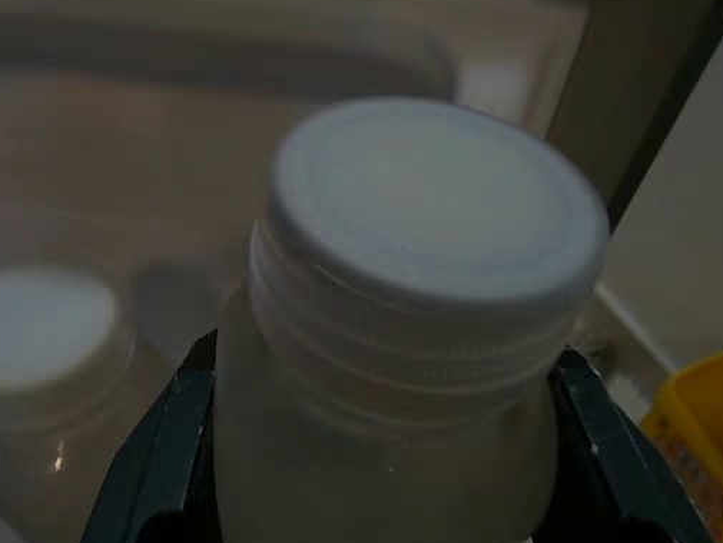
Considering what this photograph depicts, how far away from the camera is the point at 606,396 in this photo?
0.252 ft

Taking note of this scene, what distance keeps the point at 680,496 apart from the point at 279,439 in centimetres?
4.7

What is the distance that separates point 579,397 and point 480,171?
0.032m

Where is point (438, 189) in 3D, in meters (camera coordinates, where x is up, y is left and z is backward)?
(0.010, -0.009, -0.067)

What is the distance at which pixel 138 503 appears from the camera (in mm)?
63

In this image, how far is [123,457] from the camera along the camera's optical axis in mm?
67

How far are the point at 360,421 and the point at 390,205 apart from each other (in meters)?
0.024

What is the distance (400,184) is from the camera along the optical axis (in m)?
0.066

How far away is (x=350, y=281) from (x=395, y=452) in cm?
2.2

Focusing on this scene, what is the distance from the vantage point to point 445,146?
2.89 inches

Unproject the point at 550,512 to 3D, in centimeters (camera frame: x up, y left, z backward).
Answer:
(-3.3, -2.6, -8.0)

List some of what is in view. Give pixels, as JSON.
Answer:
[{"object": "white-capped bottle", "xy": [405, 353]}]

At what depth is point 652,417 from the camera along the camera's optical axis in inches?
35.48

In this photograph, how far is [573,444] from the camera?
75 mm

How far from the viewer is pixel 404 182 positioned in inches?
2.63
